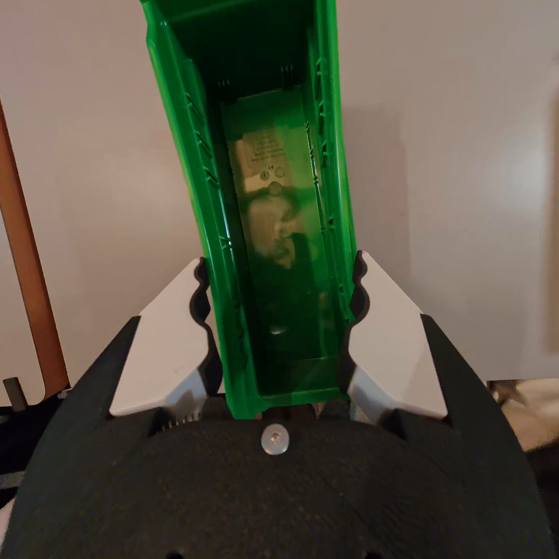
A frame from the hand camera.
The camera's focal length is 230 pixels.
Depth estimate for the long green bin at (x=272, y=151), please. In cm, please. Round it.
21

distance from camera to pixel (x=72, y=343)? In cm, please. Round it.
30

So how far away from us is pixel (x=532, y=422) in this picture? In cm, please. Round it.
34

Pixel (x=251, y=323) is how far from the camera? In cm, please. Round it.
20

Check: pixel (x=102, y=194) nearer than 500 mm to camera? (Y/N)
Y

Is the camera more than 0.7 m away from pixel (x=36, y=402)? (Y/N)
N

